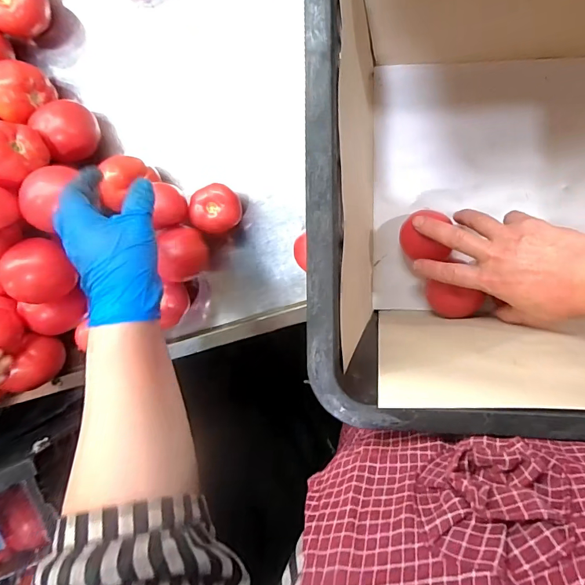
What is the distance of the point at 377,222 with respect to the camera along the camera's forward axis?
46.3 centimetres

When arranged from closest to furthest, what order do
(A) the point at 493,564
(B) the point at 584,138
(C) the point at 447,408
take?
(A) the point at 493,564 → (C) the point at 447,408 → (B) the point at 584,138

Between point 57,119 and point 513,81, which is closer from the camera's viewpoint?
point 513,81

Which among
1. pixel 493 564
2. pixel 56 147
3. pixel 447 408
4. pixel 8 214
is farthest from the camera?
pixel 56 147

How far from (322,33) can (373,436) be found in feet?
0.836

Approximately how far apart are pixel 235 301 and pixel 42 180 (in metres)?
0.269

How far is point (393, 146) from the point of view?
17.33 inches

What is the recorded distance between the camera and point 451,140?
0.431 metres

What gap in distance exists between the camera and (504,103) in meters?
0.409

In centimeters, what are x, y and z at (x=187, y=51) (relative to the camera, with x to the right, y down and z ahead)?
(-14.2, -33.2, 53.0)

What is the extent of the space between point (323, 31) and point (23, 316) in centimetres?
51.1

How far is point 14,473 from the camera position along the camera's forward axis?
0.416 meters

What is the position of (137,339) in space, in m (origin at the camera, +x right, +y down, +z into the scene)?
(-0.121, 0.034, 0.349)

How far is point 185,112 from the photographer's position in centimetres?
57.1

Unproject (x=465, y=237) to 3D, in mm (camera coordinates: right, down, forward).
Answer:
(167, -54, 362)

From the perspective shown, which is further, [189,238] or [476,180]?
[189,238]

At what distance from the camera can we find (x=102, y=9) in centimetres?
53.2

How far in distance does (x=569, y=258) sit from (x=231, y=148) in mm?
457

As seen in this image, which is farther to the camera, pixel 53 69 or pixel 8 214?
pixel 53 69

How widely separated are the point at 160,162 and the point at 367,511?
0.540 metres

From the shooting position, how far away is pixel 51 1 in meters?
0.532

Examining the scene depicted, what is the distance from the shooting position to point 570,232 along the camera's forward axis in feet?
1.030

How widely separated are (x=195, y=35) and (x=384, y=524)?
582 mm
